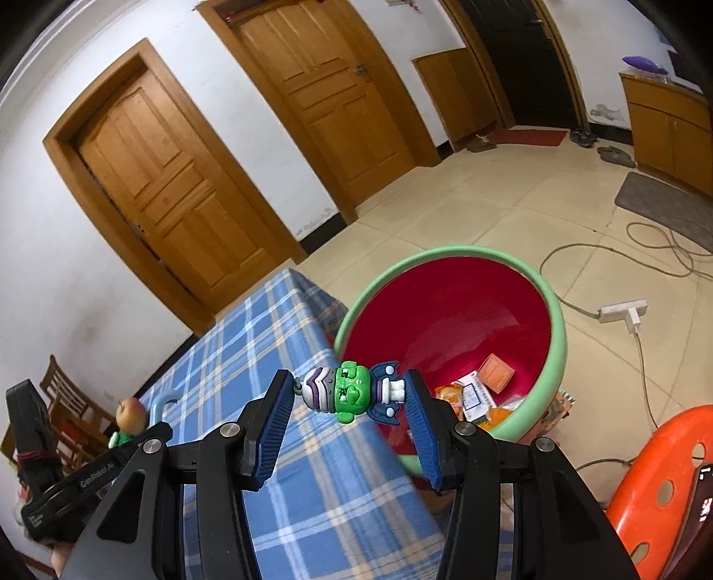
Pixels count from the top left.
Q1. Which sits closer to the camera, the basin at (554, 312) or the point at (231, 228), in this frame?
A1. the basin at (554, 312)

Q2. Could you estimate how far the point at (190, 181) is from the camera? [m]
A2. around 1.51 meters

Q3. How far does the camera sit from the point at (123, 389)? [m]
A3. around 1.64 meters

Q4. Find the distance between the basin at (554, 312) and the point at (401, 108). [m]
A4. around 2.18 meters

Q5. Tell me the distance from the viewpoint to the point at (401, 108). [m]
A5. around 1.72 meters

Q6. Depth to the point at (388, 165), please. [m]
A6. around 2.04 meters

Q7. What depth would a depth sensor at the camera report for the point at (421, 80)? [m]
A7. around 1.57 meters

